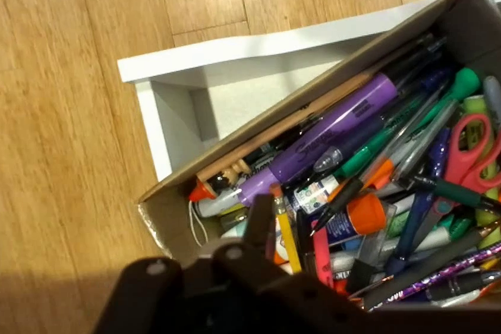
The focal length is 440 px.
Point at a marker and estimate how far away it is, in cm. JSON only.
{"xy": [388, 87], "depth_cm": 26.7}
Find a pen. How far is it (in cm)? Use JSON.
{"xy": [418, 271], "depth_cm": 30.1}
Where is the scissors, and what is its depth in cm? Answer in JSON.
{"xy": [465, 166], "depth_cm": 29.2}
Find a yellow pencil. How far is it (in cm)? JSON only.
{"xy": [291, 253], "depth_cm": 29.6}
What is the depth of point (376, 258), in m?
0.313
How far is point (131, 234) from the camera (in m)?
0.809
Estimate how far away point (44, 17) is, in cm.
77.5
